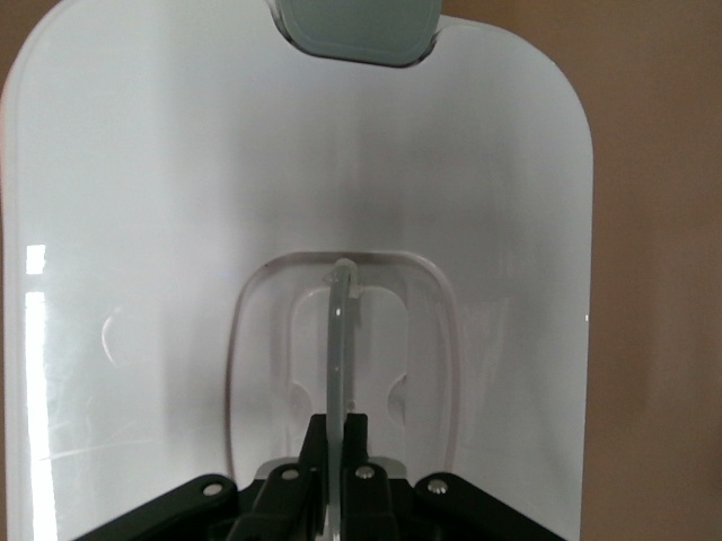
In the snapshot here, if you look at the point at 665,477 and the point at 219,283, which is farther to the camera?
the point at 665,477

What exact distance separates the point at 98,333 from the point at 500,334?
182 millimetres

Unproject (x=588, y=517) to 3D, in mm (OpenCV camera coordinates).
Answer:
(201, 218, 389)

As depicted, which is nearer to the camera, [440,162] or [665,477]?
[440,162]

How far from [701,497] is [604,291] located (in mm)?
239

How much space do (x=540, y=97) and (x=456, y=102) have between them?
0.145 feet

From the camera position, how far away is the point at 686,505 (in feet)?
1.378

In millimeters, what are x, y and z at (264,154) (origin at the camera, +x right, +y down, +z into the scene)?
(-45, -54, 195)

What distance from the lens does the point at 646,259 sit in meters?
0.391

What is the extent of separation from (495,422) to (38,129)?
23.7 cm

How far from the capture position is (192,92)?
0.183 meters

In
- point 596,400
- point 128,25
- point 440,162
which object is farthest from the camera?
point 596,400

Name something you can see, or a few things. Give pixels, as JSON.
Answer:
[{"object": "upright clear handle", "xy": [340, 338]}]

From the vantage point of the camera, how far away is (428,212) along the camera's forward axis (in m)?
0.215

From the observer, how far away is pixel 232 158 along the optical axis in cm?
19.2

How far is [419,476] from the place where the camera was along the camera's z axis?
0.699ft

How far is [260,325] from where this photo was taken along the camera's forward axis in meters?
0.194

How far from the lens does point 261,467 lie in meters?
0.178
